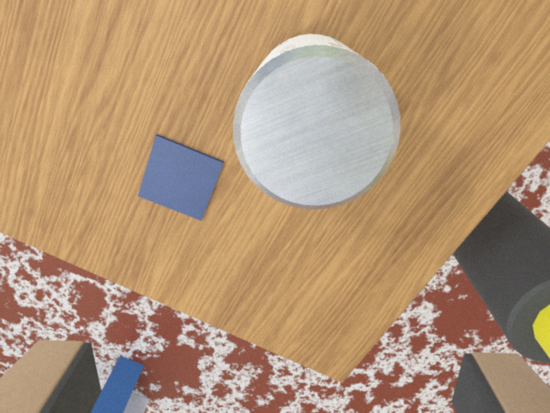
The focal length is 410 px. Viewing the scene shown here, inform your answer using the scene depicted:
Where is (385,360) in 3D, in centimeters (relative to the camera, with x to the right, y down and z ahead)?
(42.2, 58.9, 157.1)

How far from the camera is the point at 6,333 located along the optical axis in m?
1.615

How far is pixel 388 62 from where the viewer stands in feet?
0.878

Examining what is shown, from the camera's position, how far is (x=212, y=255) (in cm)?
33.7

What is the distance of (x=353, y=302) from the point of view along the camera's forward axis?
0.350 m

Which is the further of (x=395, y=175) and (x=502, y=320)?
(x=502, y=320)

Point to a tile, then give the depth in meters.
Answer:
(179, 177), 0.306 meters

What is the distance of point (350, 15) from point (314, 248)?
170mm

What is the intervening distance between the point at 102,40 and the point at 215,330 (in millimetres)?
1410

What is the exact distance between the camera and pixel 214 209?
319 mm

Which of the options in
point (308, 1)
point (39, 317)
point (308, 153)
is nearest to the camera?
point (308, 153)

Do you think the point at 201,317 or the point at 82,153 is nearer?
the point at 82,153

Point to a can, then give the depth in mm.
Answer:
(315, 124), 177 mm

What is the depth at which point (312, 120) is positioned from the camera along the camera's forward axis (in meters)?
0.176

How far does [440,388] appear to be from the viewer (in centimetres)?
161.8

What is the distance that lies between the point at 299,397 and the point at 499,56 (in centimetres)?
166.4

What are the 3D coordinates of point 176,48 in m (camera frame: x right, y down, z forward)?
(-0.065, -0.104, 0.271)

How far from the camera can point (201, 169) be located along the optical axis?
30.2 cm

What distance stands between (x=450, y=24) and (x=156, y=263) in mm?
278
